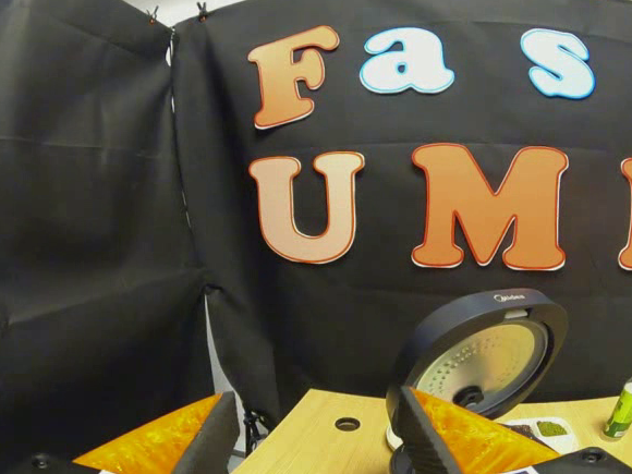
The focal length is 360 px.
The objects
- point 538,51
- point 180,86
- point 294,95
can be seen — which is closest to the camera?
point 538,51

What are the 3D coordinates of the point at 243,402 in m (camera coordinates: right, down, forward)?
(-0.258, 0.672, 1.099)

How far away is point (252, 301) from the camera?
110.1 cm

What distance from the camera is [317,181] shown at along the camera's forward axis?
0.894 meters

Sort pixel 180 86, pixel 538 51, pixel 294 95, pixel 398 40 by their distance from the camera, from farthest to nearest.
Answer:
pixel 180 86 > pixel 294 95 > pixel 398 40 > pixel 538 51

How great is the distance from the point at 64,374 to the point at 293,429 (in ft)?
1.717

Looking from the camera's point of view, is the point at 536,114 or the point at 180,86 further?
the point at 180,86

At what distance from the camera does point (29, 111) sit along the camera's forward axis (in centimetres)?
51.7

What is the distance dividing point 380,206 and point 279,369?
0.730m

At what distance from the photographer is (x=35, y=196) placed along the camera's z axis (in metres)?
0.540

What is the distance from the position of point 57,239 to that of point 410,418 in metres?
0.748

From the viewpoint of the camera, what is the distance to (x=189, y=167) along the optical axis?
1.037 metres

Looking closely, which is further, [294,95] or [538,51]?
[294,95]

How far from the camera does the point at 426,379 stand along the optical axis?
0.365m

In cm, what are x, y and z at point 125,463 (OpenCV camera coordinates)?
(-6.0, 8.0, 7.5)

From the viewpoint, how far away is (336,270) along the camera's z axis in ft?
2.996

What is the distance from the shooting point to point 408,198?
796 mm

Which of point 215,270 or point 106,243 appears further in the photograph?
point 215,270

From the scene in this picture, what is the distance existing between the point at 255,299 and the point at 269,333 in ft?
0.484

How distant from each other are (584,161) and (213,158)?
40.52 inches

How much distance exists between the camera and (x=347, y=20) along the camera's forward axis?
807 mm

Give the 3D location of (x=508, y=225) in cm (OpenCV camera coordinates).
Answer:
(42.9, -3.3, 69.4)

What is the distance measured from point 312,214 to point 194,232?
1.312 ft
